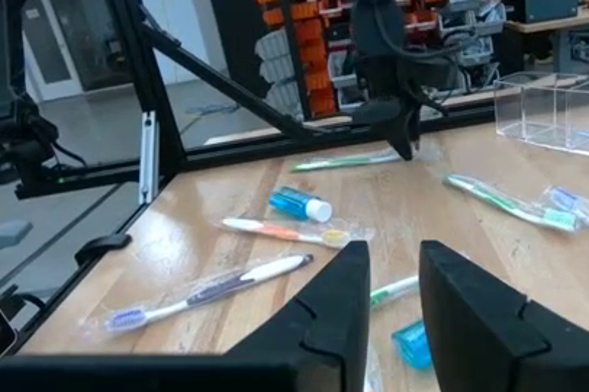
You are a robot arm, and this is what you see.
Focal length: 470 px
**what correction lines the end effector up with the toothbrush near (x=131, y=318)? horizontal and vertical
A: 0.20 meters left, 0.20 meters down
B: 0.20 meters right, 0.20 meters up
C: 0.20 meters right, 0.20 meters down
D: 0.20 meters left, 0.20 meters up**
A

**What is the forward (approach-axis) distance from the jaw tips to the toothbrush near (x=131, y=318)?
A: 0.23 meters
B: 0.09 meters
C: 0.15 meters
D: 0.37 meters**
A

